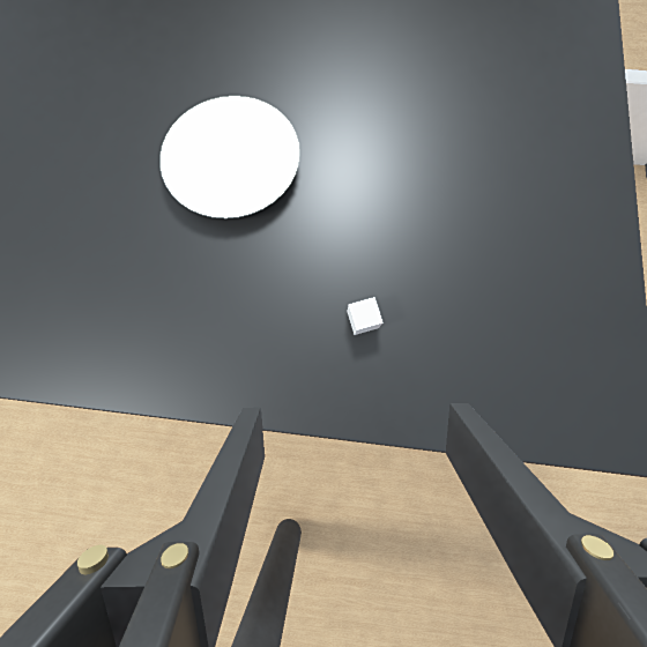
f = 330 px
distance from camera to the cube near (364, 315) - 39.8 centimetres
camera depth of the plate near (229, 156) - 47.9 centimetres
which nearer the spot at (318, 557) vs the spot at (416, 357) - The spot at (416, 357)
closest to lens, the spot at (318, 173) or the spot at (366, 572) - The spot at (318, 173)
